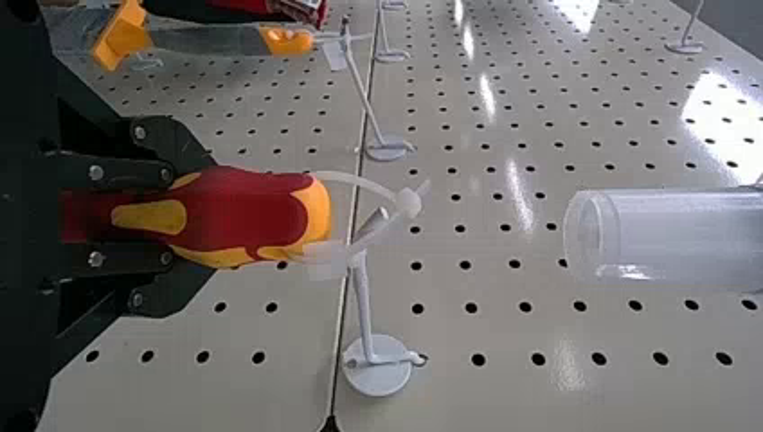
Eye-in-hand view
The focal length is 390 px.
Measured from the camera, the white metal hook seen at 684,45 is 0.417 m away.
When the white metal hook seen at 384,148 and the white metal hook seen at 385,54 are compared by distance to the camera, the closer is the white metal hook seen at 384,148.
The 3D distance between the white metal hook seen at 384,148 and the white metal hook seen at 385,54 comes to 0.179 m.
